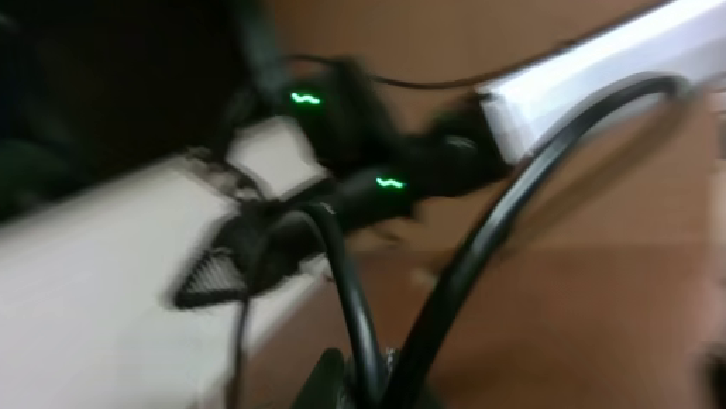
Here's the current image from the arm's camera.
the surface at (261, 151) minus the surface at (484, 96) depth = 0.666 m
spatial distance the surface at (341, 13) to the surface at (261, 151) = 0.336 m
depth to the surface at (341, 13) = 0.968 m
